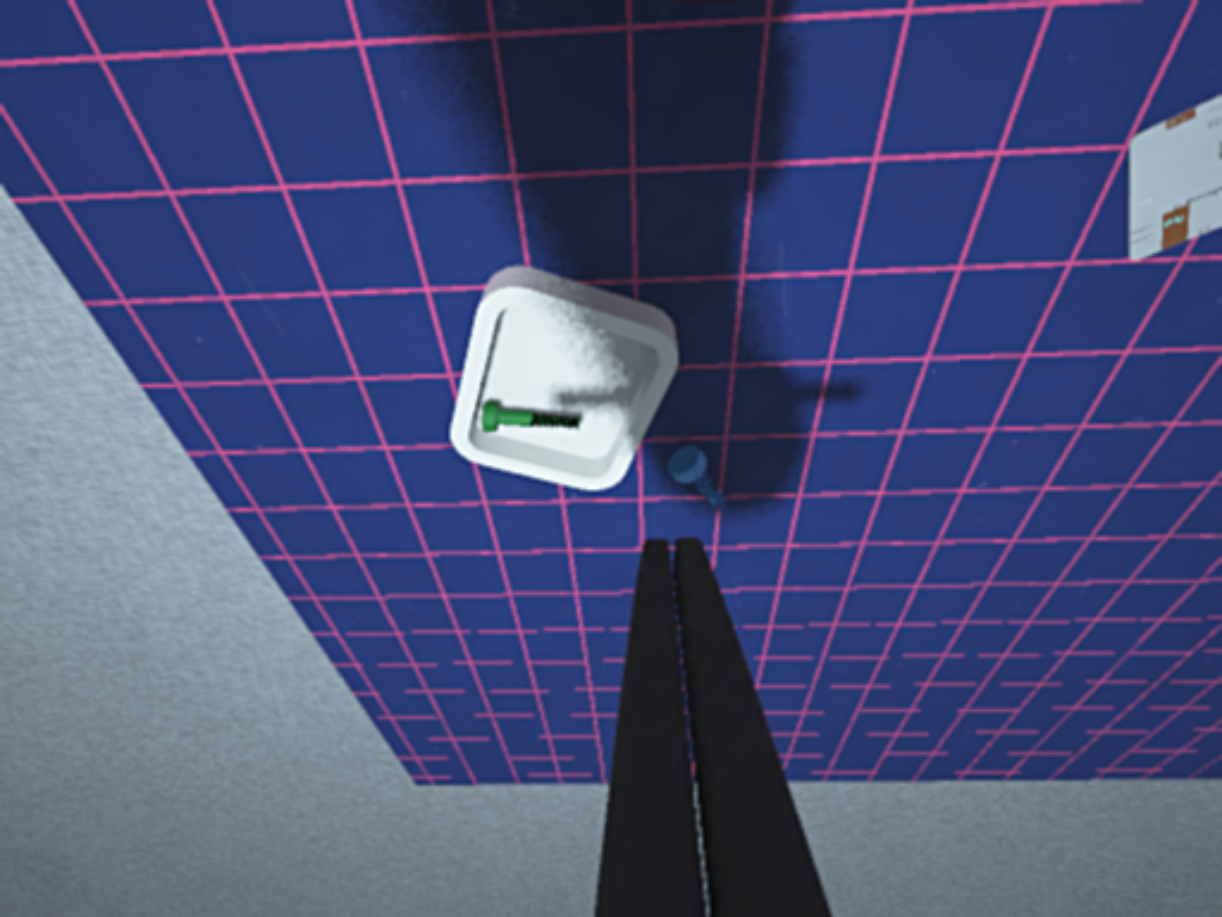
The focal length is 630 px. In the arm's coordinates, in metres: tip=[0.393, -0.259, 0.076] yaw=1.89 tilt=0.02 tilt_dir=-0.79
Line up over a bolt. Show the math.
Bolt: pixel (523, 419)
Where the gripper would land: (645, 217)
Error right in the image ≈ -0.058 m
Error up in the image ≈ -0.089 m
Image right, in the arm's axes = (cos(yaw), sin(yaw)) = (cos(1.89), sin(1.89)) = (-0.314, 0.949)
Image up, in the arm's axes = (-sin(yaw), cos(yaw)) = (-0.949, -0.314)
Move = error right × image right + error up × image up = -0.058 × (-0.314, 0.949) + (-0.089) × (-0.949, -0.314) = (0.103, -0.027) m
Goal = tip + move = (0.393, -0.259) + (0.103, -0.027) = (0.496, -0.286) m
Distance to move = √(0.103² + (-0.027)²) = 0.106 m
Already lined up (within 0.02 m)? 0.106 ≥ 0.02, so no
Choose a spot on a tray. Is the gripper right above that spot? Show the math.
Tray: pixel (564, 376)
Where the gripper would land: (645, 217)
Error right in the image ≈ -0.038 m
Error up in the image ≈ -0.073 m
Image right, in the arm's axes = (cos(yaw), sin(yaw)) = (cos(1.89), sin(1.89)) = (-0.314, 0.949)
Image up, in the arm's axes = (-sin(yaw), cos(yaw)) = (-0.949, -0.314)
Move = error right × image right + error up × image up = -0.038 × (-0.314, 0.949) + (-0.073) × (-0.949, -0.314) = (0.081, -0.013) m
Goal = tip + move = (0.393, -0.259) + (0.081, -0.013) = (0.474, -0.272) m
Distance to move = √(0.081² + (-0.013)²) = 0.082 m
Lined up (within 0.02 m)? 0.082 ≥ 0.02, so no
